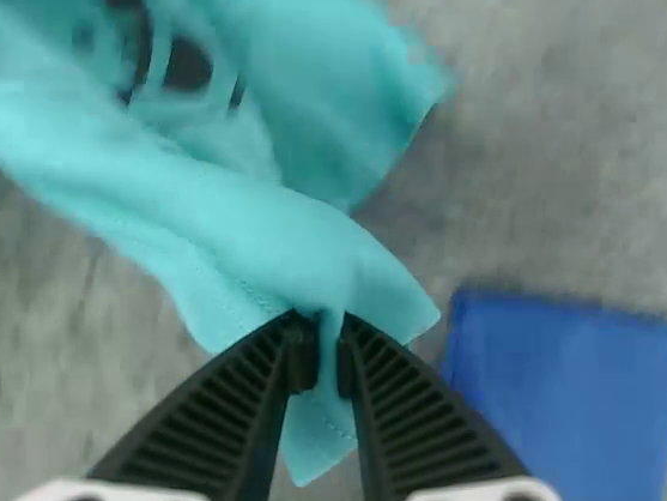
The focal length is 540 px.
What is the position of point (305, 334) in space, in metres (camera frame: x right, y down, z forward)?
(-0.006, 0.020, 0.127)

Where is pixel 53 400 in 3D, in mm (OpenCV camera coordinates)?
(-136, 73, 273)

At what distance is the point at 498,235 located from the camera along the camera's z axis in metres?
0.293

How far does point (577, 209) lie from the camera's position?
0.977ft

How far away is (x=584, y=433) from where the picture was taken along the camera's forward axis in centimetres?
27.6

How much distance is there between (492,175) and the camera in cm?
29.2

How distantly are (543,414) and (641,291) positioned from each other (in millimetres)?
98

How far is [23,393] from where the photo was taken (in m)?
0.272

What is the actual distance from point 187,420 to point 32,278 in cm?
21.5

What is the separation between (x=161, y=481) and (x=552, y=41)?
0.979 feet

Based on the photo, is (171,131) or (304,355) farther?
(171,131)

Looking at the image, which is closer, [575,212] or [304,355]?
[304,355]

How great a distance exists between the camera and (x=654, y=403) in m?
0.288

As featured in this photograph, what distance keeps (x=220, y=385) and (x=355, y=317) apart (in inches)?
1.53

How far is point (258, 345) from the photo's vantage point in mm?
120

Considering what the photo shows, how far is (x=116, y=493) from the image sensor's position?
75 millimetres

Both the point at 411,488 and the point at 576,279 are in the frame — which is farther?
the point at 576,279
